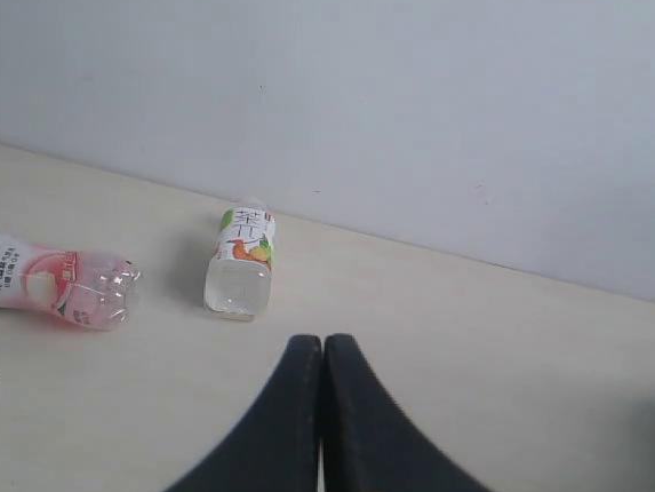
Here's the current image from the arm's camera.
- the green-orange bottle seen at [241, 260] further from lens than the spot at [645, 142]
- No
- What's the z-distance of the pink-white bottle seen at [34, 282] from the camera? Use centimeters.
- 48.2 cm
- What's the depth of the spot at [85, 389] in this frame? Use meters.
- 0.454 m
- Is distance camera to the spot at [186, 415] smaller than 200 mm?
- No
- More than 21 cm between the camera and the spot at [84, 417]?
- Yes
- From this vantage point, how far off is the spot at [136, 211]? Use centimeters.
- 70.4 cm
